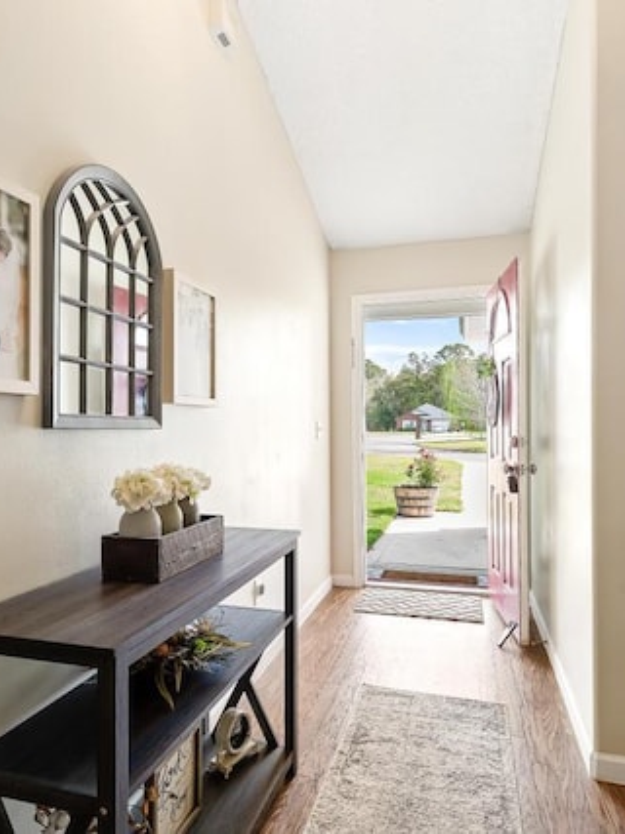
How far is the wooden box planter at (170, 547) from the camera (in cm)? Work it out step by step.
Edge pixels: (101, 565), (223, 540)
Real size ≈ 29.8 cm
Size in pixels = sqrt((223 - 101)^2 + (565 - 540)^2) = 125 px
Focal length ≈ 590 px
Depth = focal length * real size / size in pixels = 590 * 29.8 / 125 = 140.7 cm
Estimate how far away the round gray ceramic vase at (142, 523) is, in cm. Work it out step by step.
Edge pixels: (118, 523), (161, 523)
Real size ≈ 10.4 cm
Size in pixels = 161 - 118 = 43 px
Depth = focal length * real size / size in pixels = 590 * 10.4 / 43 = 142.7 cm
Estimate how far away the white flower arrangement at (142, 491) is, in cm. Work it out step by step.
Edge pixels: (110, 493), (174, 493)
Real size ≈ 15.1 cm
Size in pixels = 174 - 110 = 64 px
Depth = focal length * real size / size in pixels = 590 * 15.1 / 64 = 139.2 cm
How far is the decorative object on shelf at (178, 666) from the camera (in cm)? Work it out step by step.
Edge pixels: (139, 686), (215, 619)
Real size ≈ 26.5 cm
Size in pixels = sqrt((215 - 139)^2 + (686 - 619)^2) = 101 px
Depth = focal length * real size / size in pixels = 590 * 26.5 / 101 = 154.8 cm
